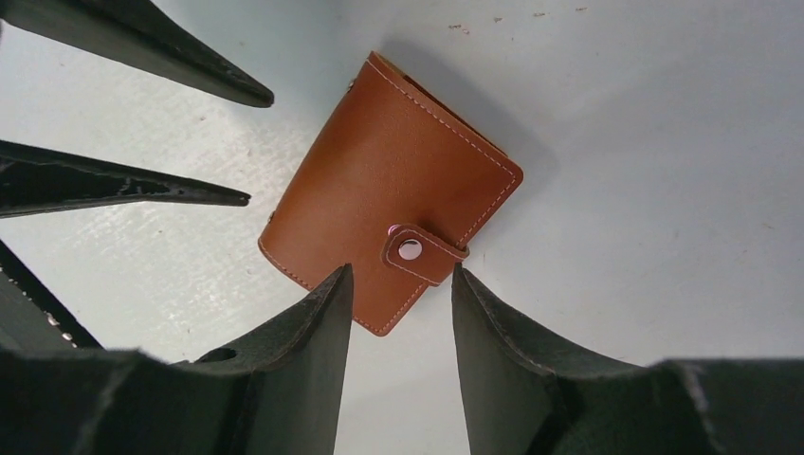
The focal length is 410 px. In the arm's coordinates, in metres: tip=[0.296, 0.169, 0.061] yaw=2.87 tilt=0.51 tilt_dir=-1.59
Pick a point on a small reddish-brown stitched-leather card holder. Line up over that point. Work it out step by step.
Small reddish-brown stitched-leather card holder: pixel (403, 182)
Where the gripper would land: (408, 251)
Error right in the picture ≈ -0.003 m
Error up in the picture ≈ 0.026 m
Picture right, in the arm's axes = (cos(yaw), sin(yaw)) = (cos(2.87), sin(2.87)) = (-0.963, 0.268)
Picture up, in the arm's axes = (-sin(yaw), cos(yaw)) = (-0.268, -0.963)
Move = error right * picture right + error up * picture up = -0.003 * (-0.963, 0.268) + 0.026 * (-0.268, -0.963) = (-0.004, -0.026) m
Target = tip + move = (0.296, 0.169) + (-0.004, -0.026) = (0.292, 0.143) m
Length of the move = sqrt((-0.004)^2 + (-0.026)^2) = 0.026 m
Lined up before moving (within 0.02 m)? 0.026 >= 0.02, so no
